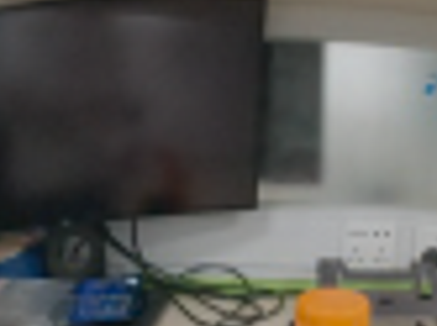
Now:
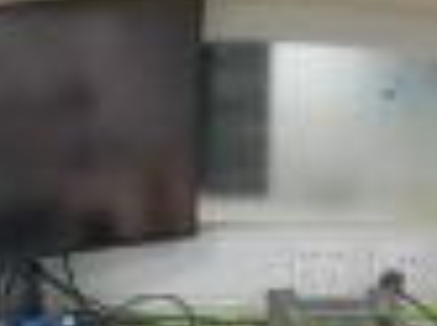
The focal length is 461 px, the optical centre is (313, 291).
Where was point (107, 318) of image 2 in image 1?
[169, 286]
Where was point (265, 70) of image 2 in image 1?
[319, 67]
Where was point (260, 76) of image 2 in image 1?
[315, 71]
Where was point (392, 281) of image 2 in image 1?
[433, 257]
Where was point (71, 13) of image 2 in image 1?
[148, 6]
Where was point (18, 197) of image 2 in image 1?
[94, 164]
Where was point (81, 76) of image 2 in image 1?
[157, 61]
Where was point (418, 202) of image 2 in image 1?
out of view
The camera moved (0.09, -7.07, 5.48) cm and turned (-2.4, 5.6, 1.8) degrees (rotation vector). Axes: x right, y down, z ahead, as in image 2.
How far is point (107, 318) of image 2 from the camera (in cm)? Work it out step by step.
In image 1: (169, 286)
Lens distortion: too large to triangulate
Depth by eye ≈ 64.0 cm
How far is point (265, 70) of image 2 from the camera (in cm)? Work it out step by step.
In image 1: (319, 67)
Lens distortion: too large to triangulate
Depth by eye ≈ 57.1 cm
